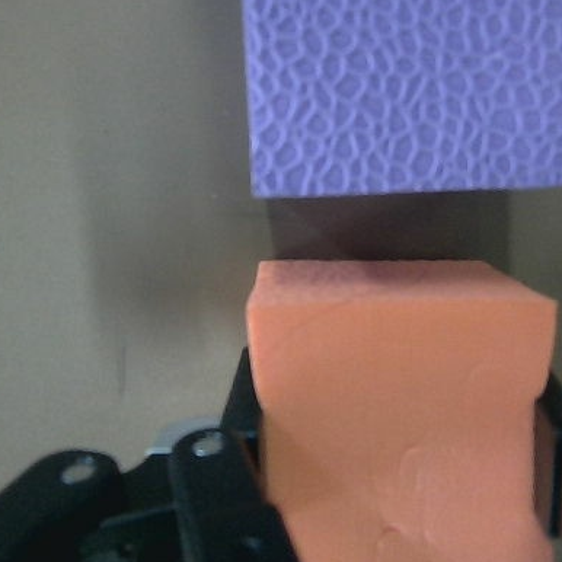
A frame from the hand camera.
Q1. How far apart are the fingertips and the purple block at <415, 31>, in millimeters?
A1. 83 millimeters in a straight line.

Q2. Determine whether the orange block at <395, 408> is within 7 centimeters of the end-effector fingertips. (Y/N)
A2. Y.

